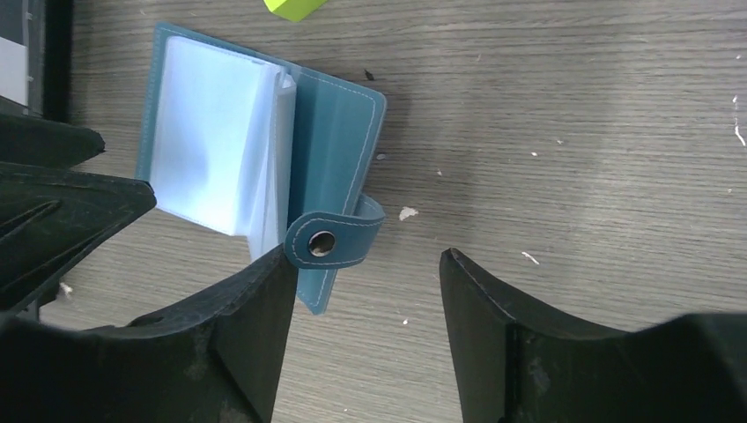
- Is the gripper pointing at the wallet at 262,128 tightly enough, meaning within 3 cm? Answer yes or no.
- no
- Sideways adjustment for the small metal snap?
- It's 1.5 cm left.
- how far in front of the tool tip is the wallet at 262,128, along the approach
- 7.5 cm or so.
